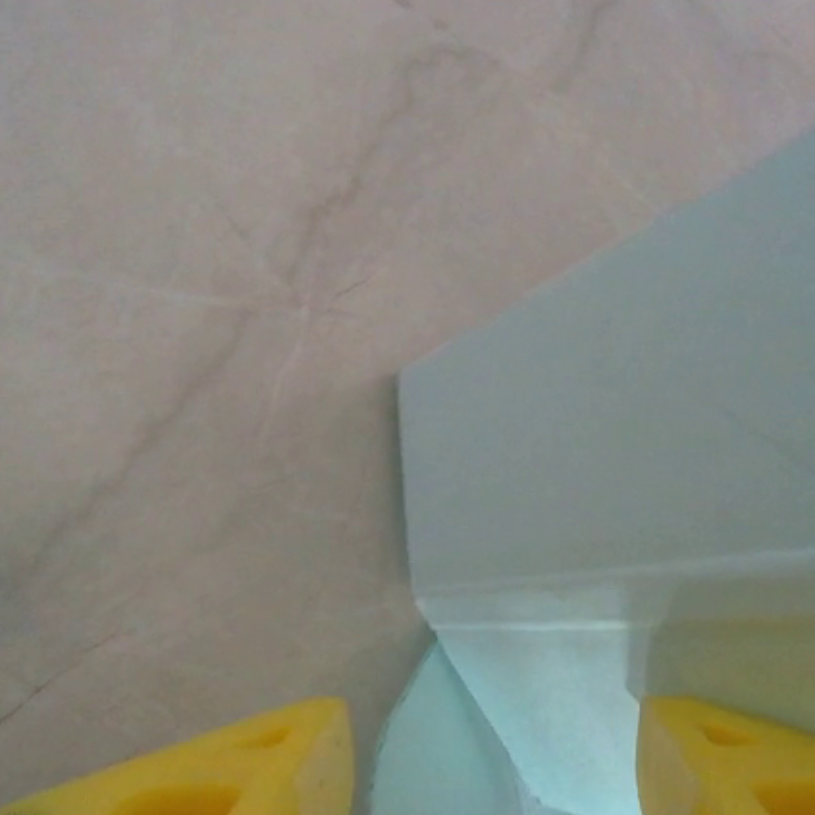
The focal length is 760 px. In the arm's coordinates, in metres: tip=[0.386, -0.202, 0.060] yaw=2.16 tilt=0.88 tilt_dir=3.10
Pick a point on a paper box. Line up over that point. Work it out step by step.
Paper box: pixel (750, 411)
Spot straight below the gripper: (352, 708)
Error right in the image: about 0.003 m
Error up in the image: about 0.033 m
Image right, in the arm's axes = (cos(yaw), sin(yaw)) = (cos(2.16), sin(2.16)) = (-0.556, 0.831)
Image up, in the arm's axes = (-sin(yaw), cos(yaw)) = (-0.831, -0.556)
Move = error right * image right + error up * image up = 0.003 * (-0.556, 0.831) + 0.033 * (-0.831, -0.556) = (-0.029, -0.016) m
New position = tip + move = (0.386, -0.202) + (-0.029, -0.016) = (0.357, -0.218) m
Distance to move = sqrt((-0.029)^2 + (-0.016)^2) = 0.033 m
Lined up before the move (within 0.02 m)? 0.033 >= 0.02, so no
